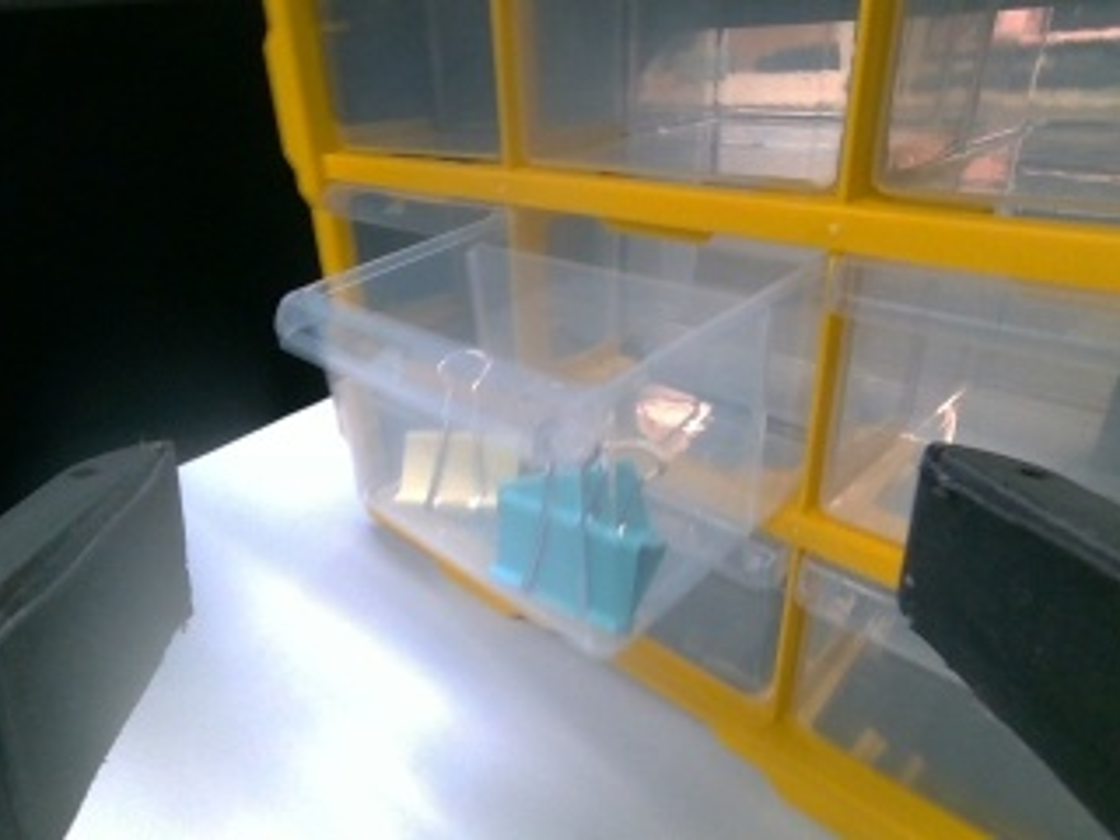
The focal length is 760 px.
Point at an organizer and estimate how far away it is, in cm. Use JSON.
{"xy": [617, 152], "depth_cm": 24.7}
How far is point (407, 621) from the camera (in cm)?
38.2
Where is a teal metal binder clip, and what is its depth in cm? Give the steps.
Pixel: (582, 551)
Endpoints: (500, 487), (659, 561)
Apparent size = sqrt((659 - 500)**2 + (561 - 487)**2) = 175 px
Actual size ~ 4.4 cm
Depth = focal length * actual size / apparent size = 760 * 4.4 / 175 = 19.1 cm
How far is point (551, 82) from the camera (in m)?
0.26
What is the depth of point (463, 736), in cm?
31.7
